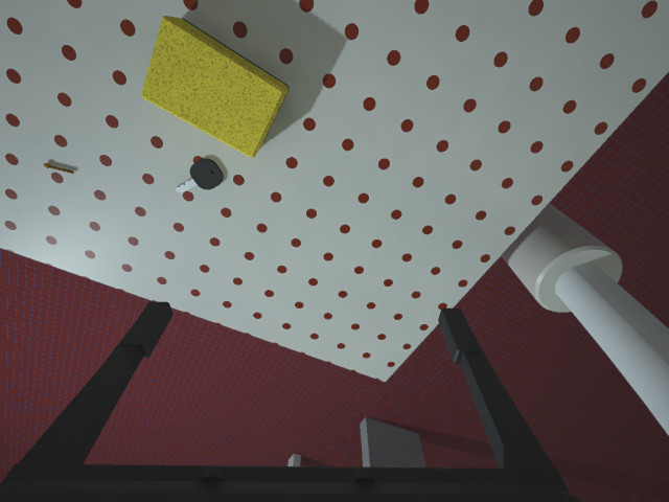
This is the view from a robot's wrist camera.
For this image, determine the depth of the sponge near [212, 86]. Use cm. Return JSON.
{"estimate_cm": 25.3}

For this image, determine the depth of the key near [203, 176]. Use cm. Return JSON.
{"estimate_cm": 32.0}

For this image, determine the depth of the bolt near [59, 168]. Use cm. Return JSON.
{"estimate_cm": 31.6}

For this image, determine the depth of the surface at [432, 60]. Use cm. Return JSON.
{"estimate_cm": 27.4}

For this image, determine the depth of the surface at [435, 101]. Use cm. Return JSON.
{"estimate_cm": 29.0}

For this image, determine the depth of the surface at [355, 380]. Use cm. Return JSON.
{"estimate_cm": 149.7}

